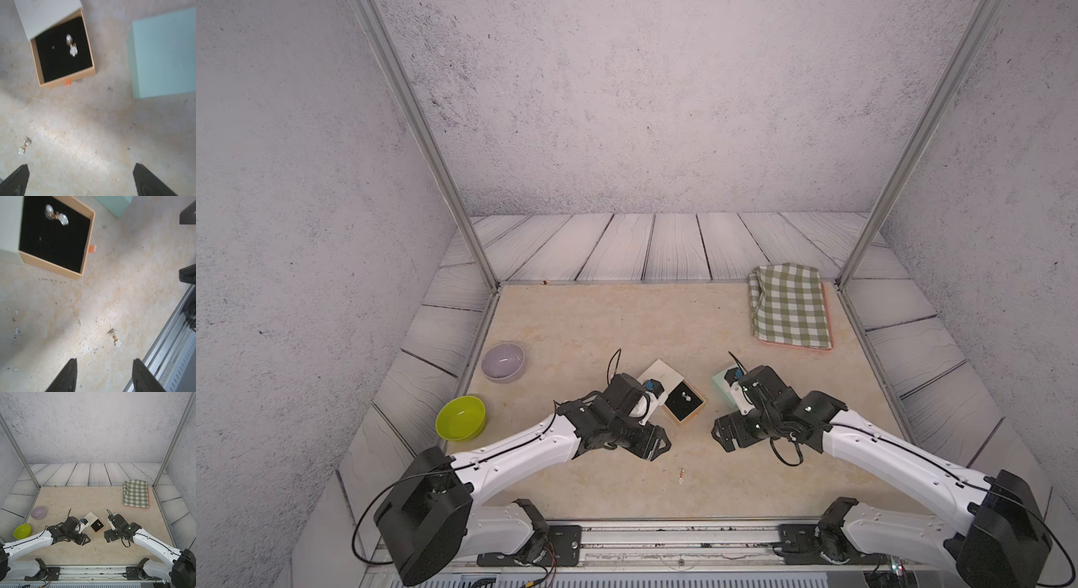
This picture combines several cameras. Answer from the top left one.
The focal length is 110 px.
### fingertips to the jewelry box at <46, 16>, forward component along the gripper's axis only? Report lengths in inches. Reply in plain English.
The approach depth from the fingertips to the jewelry box at <46, 16> is about 5.3 inches.

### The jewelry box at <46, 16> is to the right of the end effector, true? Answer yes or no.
no

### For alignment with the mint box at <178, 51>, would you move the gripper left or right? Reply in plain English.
In the photo, the mint box at <178, 51> is found to the right of the gripper.

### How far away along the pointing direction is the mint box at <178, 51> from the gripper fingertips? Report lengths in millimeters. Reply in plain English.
The approach-axis offset between the TCP and the mint box at <178, 51> is 81 millimeters.

